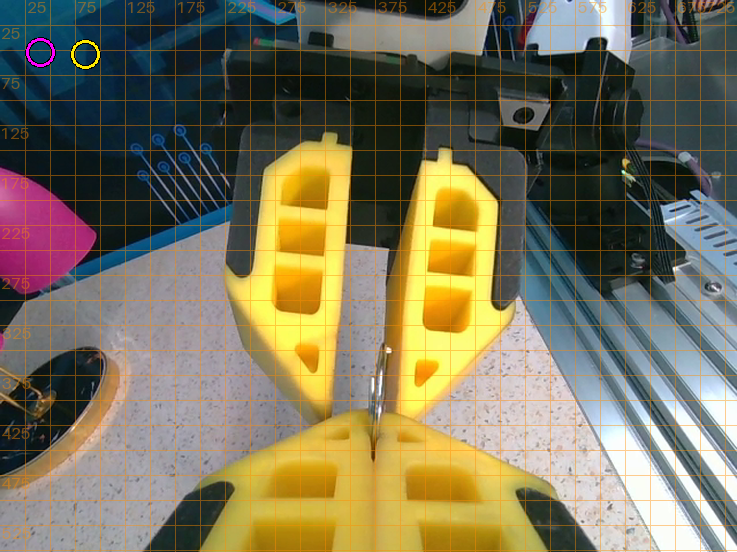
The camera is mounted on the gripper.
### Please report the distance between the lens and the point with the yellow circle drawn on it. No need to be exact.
0.57m.

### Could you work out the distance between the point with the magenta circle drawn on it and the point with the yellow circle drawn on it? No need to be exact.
0.05m.

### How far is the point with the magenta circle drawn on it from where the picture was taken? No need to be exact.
0.57m.

